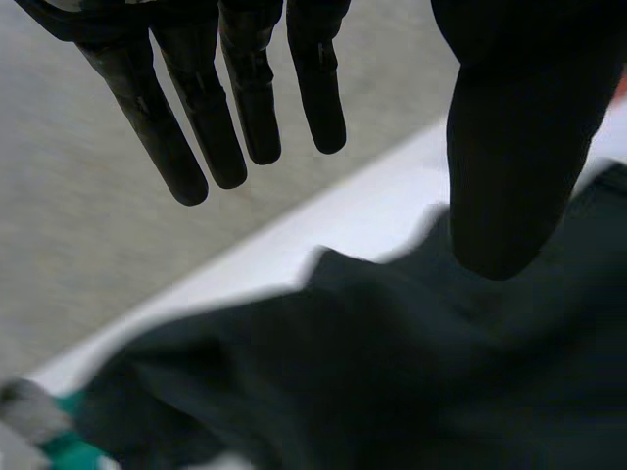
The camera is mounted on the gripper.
- For this image, is the point at x=370, y=61 less than 100 cm away from the camera?
- yep
- i need the depth for the point at x=76, y=294
- About 65.4 cm from the camera.
- How far is the point at x=40, y=261 from where the picture was taken?
- It's roughly 62.3 cm from the lens.
- Identify whichever of the point at x=120, y=325 and the point at x=431, y=90 lies farther from the camera.
- The point at x=431, y=90 is further away.
- In this picture, how far from the camera is the point at x=89, y=244?
- 65.1 cm.
- Report the depth value at the point at x=428, y=177.
- Somewhere near 62.6 cm.
